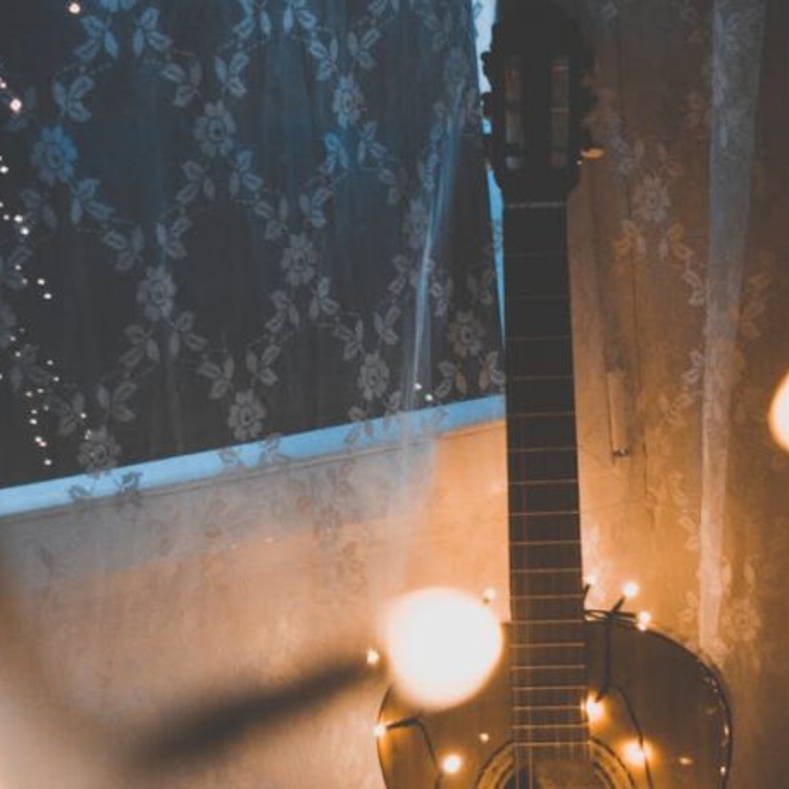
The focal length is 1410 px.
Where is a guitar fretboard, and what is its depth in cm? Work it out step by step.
Location: (541, 486)
Endpoints: (531, 207), (552, 750)
Apparent size = √((552 − 531)² + (750 − 207)²) = 543 px
True size ≈ 43.0 cm
Depth = focal length × true size / apparent size = 1410 × 43.0 / 543 = 111.7 cm
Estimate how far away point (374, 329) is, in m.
1.268
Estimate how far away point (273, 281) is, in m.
1.223
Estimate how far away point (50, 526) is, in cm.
117.4
